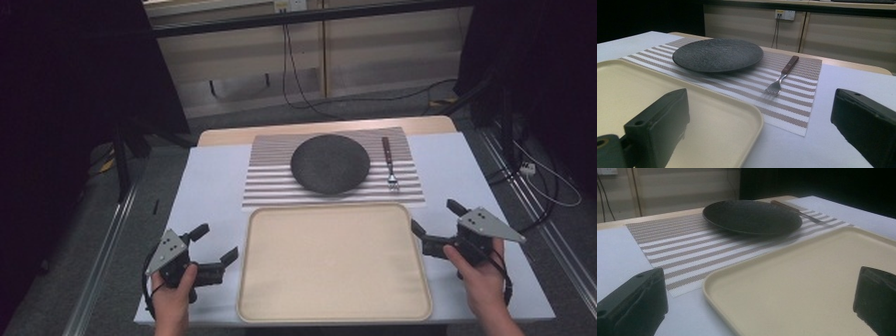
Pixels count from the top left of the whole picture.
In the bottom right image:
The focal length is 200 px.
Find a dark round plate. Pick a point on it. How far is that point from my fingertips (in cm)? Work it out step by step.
Where the fingertips would meet: pixel (757, 275), depth ≈ 11.4 cm
Dark round plate: pixel (752, 217), depth ≈ 45.6 cm
Ahead = object depth − fingertip depth = 45.6 − 11.4 = 34.2 cm
Right of the fingertips ≈ 1.8 cm
Down from the fingertips ≈ -11.2 cm
Straight-line distance = √(ahead² + right² + down²) = √(34.2² + 1.8² + (-11.2)²) = 36.0 cm
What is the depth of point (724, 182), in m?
1.730
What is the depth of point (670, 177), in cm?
144.7
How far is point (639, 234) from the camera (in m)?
0.361
